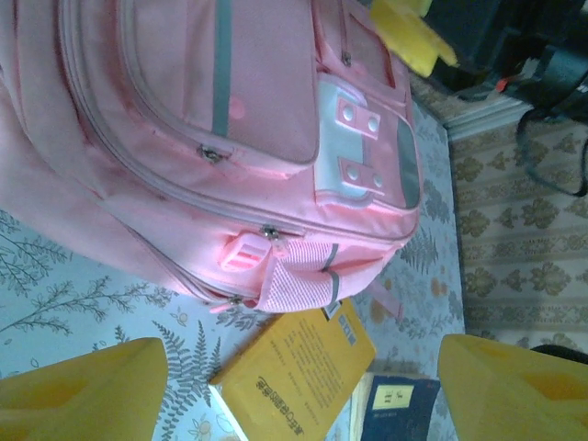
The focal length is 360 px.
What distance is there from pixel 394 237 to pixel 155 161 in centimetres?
25.9

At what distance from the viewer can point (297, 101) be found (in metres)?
0.282

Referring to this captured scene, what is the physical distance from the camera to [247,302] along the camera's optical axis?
324 millimetres

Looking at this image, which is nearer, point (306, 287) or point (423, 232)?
point (306, 287)

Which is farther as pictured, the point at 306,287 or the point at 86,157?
the point at 306,287

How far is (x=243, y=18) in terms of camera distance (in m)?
0.263

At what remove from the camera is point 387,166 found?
0.357 meters

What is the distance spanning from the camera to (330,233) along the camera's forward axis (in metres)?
0.321

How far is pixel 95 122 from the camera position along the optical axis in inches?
8.09

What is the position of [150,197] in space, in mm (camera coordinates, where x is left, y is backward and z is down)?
(93, -225, -15)

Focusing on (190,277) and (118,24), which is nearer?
(118,24)

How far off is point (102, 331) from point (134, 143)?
15.2cm

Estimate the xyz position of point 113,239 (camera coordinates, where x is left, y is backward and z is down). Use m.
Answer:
(0.128, -0.247, 0.013)

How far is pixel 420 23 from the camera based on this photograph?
0.194 m

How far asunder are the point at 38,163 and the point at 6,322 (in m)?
0.111

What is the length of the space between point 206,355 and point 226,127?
21.3 cm

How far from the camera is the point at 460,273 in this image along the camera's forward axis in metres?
0.854

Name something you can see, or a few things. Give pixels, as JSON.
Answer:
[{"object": "mesh side pocket", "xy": [299, 290]}]
